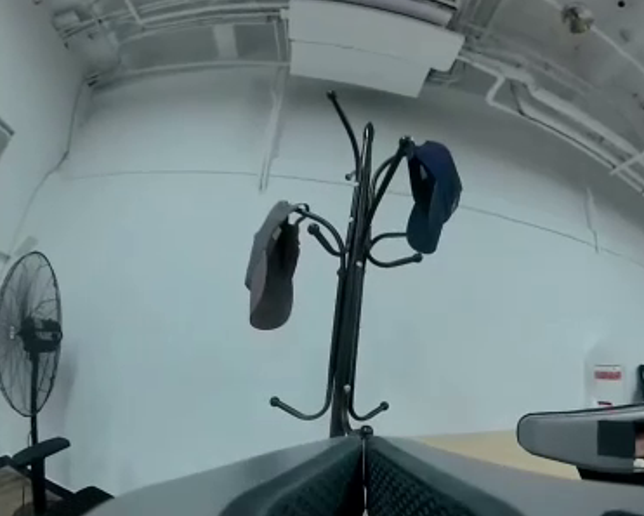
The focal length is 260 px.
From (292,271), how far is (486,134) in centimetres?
238.8

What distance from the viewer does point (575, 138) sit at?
160.4 centimetres

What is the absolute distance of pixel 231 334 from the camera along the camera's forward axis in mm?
1445

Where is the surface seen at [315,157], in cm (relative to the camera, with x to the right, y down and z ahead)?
(-6.0, -73.3, 191.5)

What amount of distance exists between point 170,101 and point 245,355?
2.342m

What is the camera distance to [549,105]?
5.031 feet

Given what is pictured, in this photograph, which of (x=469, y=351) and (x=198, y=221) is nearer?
(x=469, y=351)

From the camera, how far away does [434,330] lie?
1446 mm

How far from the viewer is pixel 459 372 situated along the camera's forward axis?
1351 millimetres

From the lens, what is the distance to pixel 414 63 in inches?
65.09

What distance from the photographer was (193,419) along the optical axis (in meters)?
1.269

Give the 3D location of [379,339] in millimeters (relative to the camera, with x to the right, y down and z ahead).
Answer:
(324, 465, 1425)

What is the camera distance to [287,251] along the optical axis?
0.707 meters

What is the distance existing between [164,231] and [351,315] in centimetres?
164.9

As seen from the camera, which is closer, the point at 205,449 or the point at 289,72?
the point at 205,449

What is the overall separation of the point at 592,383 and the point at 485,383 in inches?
43.23

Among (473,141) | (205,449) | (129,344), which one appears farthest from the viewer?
(473,141)

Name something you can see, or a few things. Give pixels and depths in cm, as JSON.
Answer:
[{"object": "blue cap", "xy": [433, 195], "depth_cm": 58.3}, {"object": "coat stand", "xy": [349, 324], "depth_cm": 54.8}]
